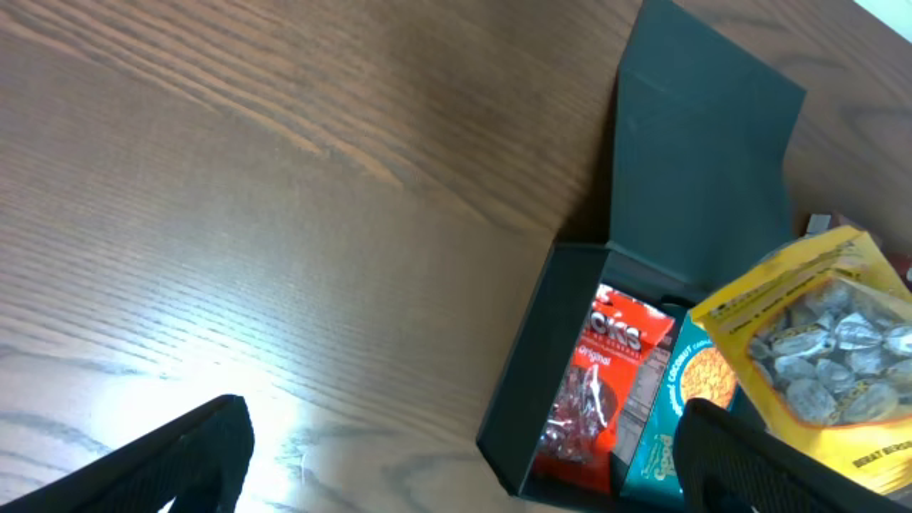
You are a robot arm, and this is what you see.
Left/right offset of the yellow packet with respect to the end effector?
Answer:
192mm to the right
